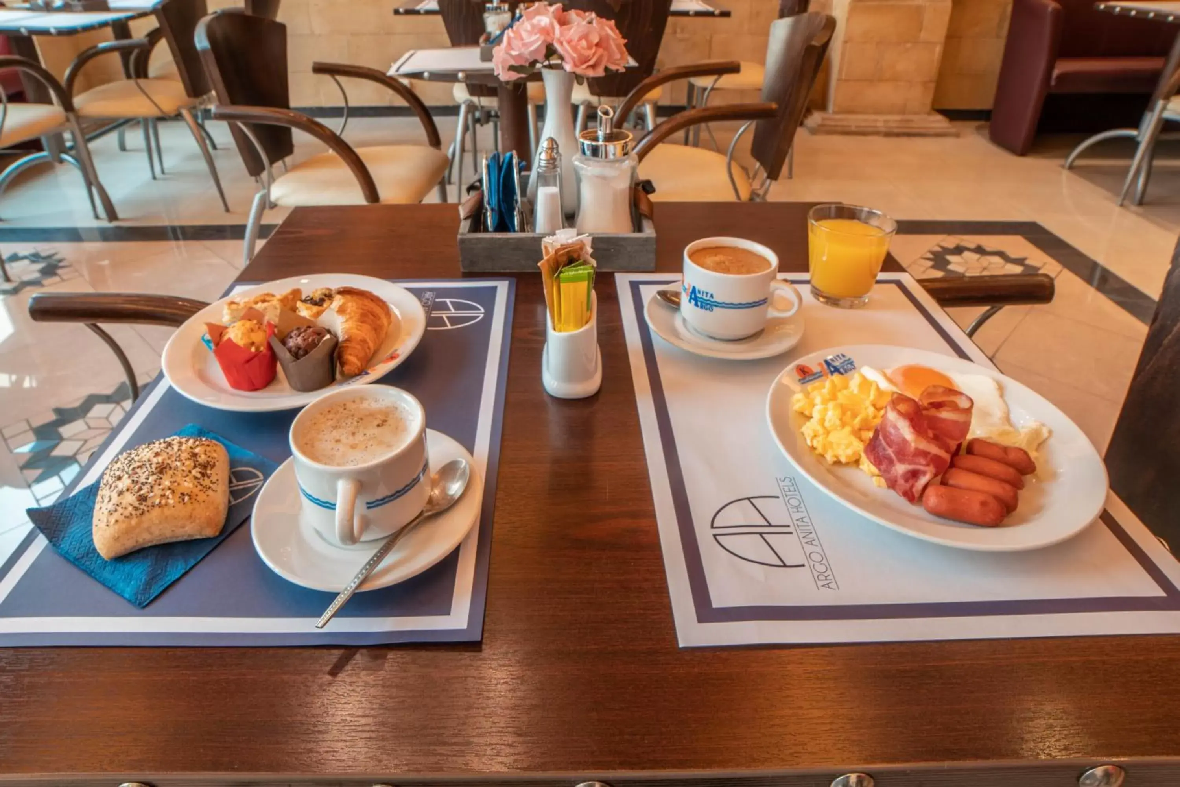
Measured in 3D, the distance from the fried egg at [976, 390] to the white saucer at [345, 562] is 50.8 centimetres.
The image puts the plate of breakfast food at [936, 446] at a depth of 62.1 centimetres.
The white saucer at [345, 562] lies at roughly 58.2 centimetres from the camera.
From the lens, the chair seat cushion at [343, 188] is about 167.8 centimetres away.
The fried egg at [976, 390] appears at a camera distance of 72.6 centimetres.
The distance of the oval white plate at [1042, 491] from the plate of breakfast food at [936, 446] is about 8.8 centimetres.
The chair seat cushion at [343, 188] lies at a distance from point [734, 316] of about 110.2 centimetres.
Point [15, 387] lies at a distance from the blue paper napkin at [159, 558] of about 139.0 centimetres.
